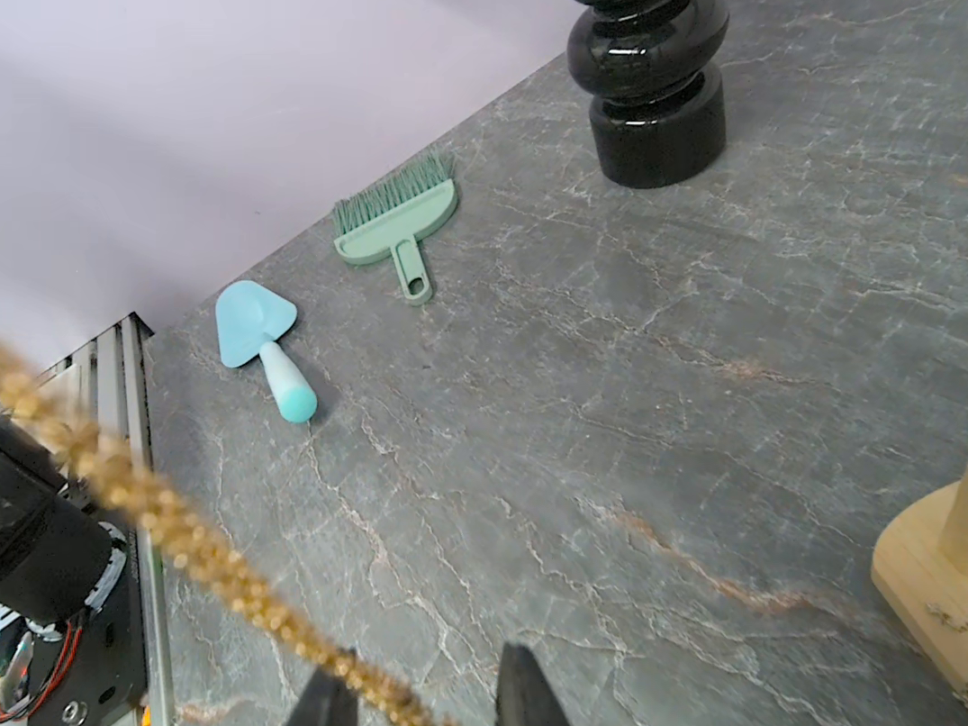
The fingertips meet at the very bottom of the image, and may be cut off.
**Question:** How far the fingers are from the blue scoop at (x=263, y=340)?
**Answer:** 42.2 cm

